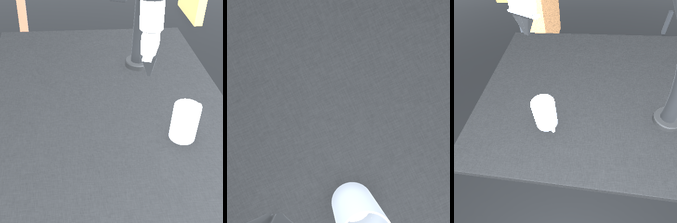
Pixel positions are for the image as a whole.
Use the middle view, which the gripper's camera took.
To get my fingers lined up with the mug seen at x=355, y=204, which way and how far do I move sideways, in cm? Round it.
9 to the right
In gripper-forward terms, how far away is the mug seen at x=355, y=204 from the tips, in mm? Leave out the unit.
163
